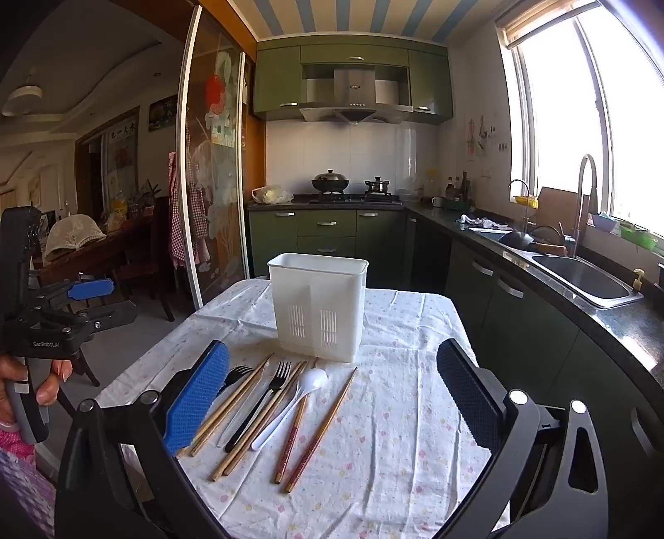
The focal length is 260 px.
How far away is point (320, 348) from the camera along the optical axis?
399mm

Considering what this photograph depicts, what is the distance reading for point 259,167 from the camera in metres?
2.199

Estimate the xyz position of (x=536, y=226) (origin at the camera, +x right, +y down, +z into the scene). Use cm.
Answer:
(103.4, -23.8, 95.7)

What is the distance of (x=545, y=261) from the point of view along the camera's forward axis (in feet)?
2.162

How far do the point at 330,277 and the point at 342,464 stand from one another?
0.787ft

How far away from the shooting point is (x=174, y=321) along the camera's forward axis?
173.7cm

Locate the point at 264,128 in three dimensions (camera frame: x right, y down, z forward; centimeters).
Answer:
(-64.7, -143.5, 217.1)

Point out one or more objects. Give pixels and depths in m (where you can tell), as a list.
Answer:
- white spoon (293,404): 0.311 m
- cloth-covered table (394,415): 0.290 m
- white slotted utensil holder (318,307): 0.369 m
- sink (589,280)
- sliding glass door (212,174)

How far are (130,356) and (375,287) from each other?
6.618 ft

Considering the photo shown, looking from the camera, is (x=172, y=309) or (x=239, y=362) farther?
(x=172, y=309)

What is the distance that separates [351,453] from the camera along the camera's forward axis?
23.9 centimetres

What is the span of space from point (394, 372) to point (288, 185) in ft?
7.615

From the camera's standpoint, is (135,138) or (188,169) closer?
(188,169)

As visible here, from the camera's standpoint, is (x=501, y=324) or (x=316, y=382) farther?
(x=501, y=324)

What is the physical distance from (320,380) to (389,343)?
0.503ft

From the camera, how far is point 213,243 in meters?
1.468

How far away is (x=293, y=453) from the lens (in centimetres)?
23.8

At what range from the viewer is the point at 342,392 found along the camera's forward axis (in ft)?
1.096
